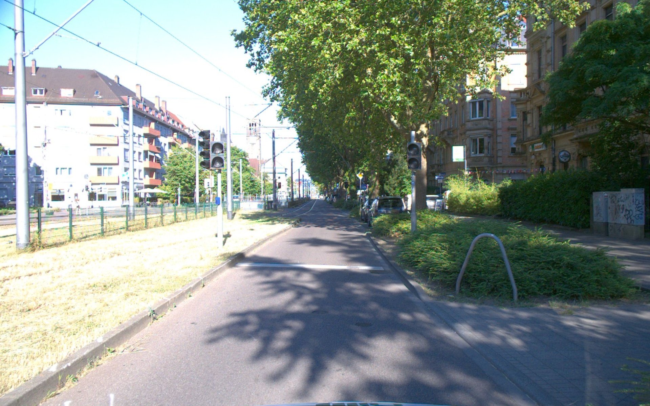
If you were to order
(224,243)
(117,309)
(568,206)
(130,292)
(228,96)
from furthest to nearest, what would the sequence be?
(228,96) > (568,206) > (224,243) > (130,292) > (117,309)

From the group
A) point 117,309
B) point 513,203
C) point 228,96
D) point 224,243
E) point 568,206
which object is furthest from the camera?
point 228,96

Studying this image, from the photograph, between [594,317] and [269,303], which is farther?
[269,303]

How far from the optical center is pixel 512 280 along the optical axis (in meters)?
8.57

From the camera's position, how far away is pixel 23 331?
5.65 metres

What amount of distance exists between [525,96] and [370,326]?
38913mm

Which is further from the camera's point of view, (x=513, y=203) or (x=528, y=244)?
(x=513, y=203)

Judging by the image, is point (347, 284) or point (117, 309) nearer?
point (117, 309)

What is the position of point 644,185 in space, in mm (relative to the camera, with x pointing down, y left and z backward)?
(-453, -10951, -19029)

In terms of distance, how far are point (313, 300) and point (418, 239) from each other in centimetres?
515

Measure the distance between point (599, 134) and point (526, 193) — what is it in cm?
581

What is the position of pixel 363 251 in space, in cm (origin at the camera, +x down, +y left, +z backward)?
(134, -90, -1495)

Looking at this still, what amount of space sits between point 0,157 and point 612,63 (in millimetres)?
69952

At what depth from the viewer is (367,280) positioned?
10.1 meters

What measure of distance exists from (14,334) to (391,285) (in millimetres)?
5924

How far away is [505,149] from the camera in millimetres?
55114

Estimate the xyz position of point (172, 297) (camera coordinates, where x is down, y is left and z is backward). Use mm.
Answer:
(1289, 2168, -7522)

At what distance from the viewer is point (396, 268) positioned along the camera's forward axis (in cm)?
1184

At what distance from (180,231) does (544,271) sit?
16.3 metres

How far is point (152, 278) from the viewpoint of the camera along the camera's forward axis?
31.4ft

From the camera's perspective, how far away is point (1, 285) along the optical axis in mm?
9112

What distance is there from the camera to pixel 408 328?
21.4ft

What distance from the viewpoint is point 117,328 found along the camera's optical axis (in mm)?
5693
